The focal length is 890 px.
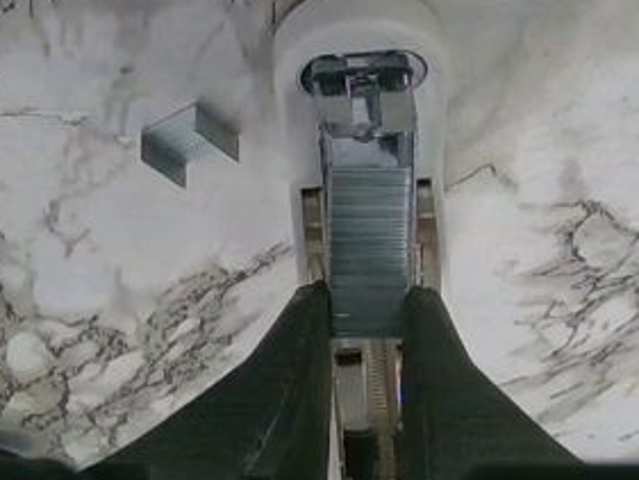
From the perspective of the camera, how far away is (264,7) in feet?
0.442

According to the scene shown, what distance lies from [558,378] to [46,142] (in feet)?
0.550

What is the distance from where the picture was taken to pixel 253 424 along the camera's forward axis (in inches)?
3.57

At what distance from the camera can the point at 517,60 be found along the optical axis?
5.80 inches

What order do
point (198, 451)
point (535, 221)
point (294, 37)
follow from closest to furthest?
point (198, 451)
point (294, 37)
point (535, 221)

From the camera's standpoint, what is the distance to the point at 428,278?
0.507 feet

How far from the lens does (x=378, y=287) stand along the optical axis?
0.143 m

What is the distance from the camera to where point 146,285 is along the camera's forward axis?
0.201 m

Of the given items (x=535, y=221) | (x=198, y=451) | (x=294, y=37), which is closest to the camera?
(x=198, y=451)

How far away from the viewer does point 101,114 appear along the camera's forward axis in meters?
0.153

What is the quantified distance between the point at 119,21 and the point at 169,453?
0.076 m

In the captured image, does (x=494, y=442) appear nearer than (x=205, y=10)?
Yes

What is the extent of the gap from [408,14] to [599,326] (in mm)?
135

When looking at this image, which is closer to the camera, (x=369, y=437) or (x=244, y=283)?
(x=369, y=437)

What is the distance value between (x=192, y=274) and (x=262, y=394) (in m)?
0.101

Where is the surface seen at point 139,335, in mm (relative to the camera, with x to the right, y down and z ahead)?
(-42, 23, 220)

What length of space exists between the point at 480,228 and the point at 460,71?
0.050m

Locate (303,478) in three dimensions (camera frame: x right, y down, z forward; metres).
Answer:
(-0.002, 0.026, 0.099)

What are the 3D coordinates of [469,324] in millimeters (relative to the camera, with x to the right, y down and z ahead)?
(39, 22, 228)

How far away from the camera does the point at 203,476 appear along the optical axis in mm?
75

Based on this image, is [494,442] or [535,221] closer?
[494,442]

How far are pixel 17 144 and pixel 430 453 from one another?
0.105 meters

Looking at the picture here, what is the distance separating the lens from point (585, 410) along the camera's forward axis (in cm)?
28.8
